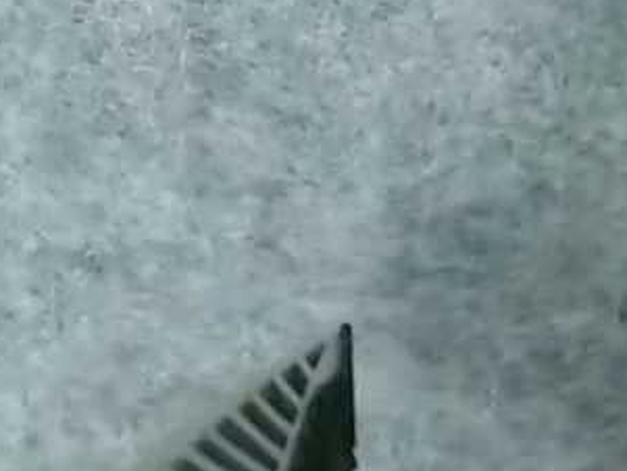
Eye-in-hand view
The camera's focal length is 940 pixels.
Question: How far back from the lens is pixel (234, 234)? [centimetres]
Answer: 16.7cm.

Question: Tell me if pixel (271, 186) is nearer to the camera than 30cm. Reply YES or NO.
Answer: YES.

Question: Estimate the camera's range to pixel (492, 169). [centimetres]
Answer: 16.9cm.

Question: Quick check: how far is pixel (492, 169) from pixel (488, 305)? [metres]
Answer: 0.025m.

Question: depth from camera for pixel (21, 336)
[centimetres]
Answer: 16.6cm.

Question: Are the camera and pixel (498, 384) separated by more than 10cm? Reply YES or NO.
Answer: YES.

